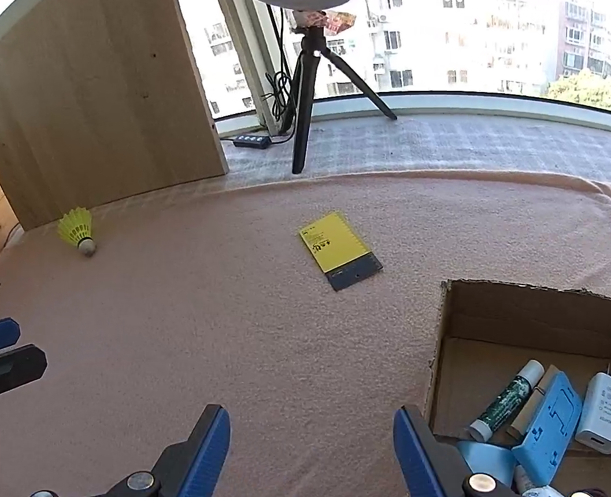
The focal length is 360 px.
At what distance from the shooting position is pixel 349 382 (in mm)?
245

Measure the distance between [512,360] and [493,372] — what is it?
0.019m

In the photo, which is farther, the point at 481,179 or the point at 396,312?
the point at 481,179

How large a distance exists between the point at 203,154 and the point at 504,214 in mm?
395

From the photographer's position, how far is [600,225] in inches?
11.60

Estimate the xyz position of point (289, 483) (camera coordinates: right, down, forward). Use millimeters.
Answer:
(-11, 155, 200)

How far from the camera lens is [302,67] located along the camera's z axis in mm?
419

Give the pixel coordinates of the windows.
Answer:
(482, 52)

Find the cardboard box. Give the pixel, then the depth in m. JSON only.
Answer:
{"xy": [548, 318], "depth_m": 0.201}

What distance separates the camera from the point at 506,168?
0.392 metres

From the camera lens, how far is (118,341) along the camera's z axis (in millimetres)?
327

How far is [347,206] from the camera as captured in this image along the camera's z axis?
0.385 m

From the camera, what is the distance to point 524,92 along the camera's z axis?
554 mm

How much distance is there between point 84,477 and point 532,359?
0.390 metres

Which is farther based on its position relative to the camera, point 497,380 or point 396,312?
point 396,312

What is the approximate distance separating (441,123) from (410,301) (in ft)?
1.113

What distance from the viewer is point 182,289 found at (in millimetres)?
355

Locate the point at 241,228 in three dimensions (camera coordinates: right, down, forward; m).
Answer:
(-0.071, -0.023, 0.401)

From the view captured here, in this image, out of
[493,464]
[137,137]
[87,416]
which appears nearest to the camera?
[493,464]
